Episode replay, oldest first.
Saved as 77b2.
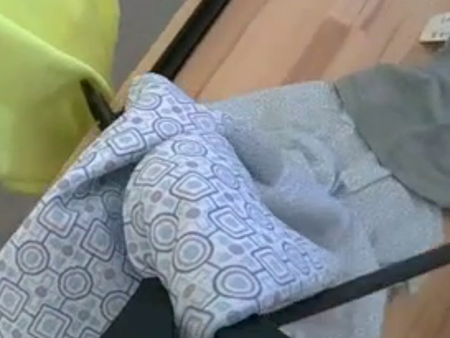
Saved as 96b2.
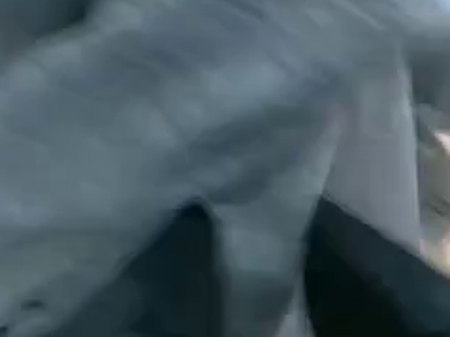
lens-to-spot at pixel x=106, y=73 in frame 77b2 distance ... 23.2 inches
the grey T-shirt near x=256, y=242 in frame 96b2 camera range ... 3.8 inches
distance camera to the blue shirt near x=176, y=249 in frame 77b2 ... 3.7 inches
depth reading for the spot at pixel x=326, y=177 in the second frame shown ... 3.9 inches
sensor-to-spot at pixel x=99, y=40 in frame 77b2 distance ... 22.6 inches
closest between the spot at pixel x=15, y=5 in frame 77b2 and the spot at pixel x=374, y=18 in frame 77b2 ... The spot at pixel x=15, y=5 in frame 77b2
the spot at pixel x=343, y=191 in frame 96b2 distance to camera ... 4.0 inches
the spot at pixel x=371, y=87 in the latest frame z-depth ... 3.8 inches
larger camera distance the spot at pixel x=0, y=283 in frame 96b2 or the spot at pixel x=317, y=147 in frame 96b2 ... The spot at pixel x=0, y=283 in frame 96b2
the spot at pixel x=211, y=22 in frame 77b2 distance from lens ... 23.4 inches
